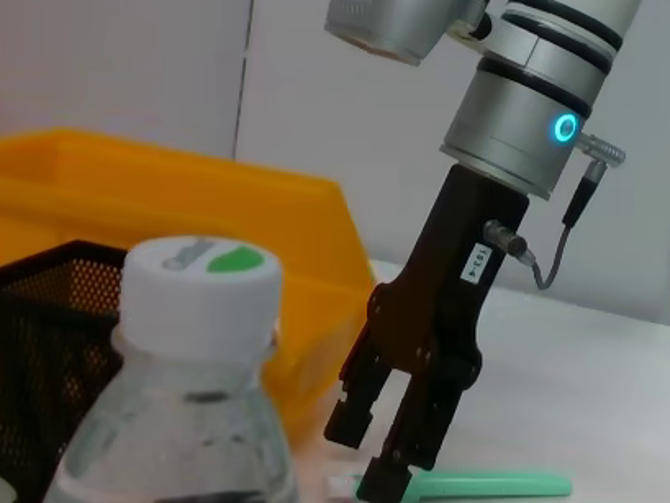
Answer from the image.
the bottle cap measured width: 3.0 cm
